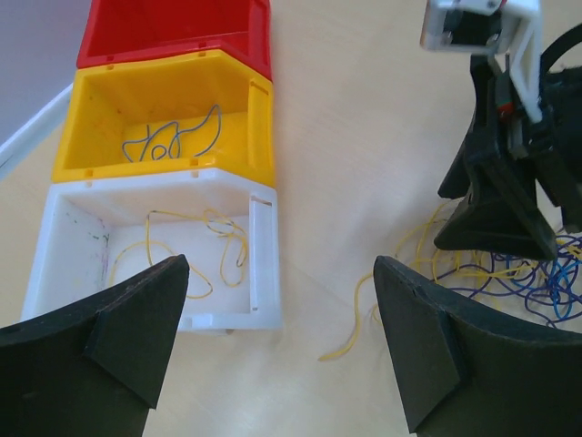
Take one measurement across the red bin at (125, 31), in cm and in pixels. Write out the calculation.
Real size ≈ 18.1 cm
Endpoints: (83, 40), (268, 40)
Apparent size = 268 − 83 = 185 px
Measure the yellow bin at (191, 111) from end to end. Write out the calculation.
Real size ≈ 18.0 cm
Endpoints: (68, 115), (271, 119)
Apparent size = √((271 − 68)² + (119 − 115)²) = 203 px
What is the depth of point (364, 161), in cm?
35.5
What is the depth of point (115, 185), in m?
0.282
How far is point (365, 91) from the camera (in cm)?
38.4
